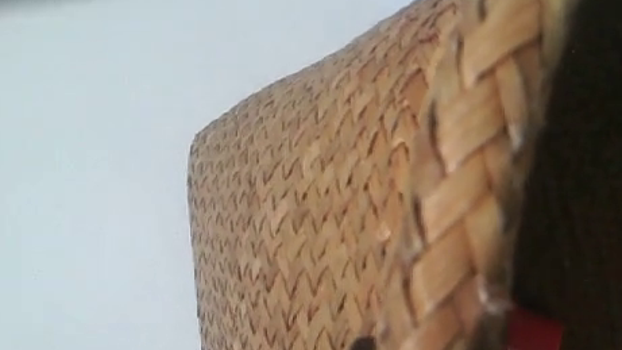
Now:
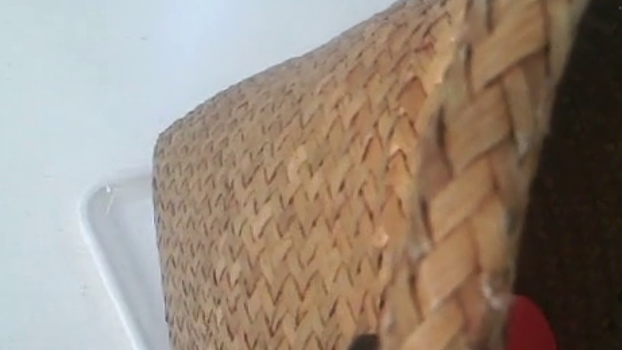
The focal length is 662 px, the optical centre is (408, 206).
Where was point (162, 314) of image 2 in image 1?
hidden
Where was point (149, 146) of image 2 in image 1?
hidden
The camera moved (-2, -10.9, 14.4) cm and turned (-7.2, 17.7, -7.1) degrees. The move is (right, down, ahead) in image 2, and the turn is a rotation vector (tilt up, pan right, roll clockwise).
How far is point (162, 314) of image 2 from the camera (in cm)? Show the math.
In image 1: hidden, so can't triangulate
Depth by eye ≈ 41.1 cm
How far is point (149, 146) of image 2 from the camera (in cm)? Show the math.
In image 1: hidden, so can't triangulate
Depth by eye ≈ 47.3 cm
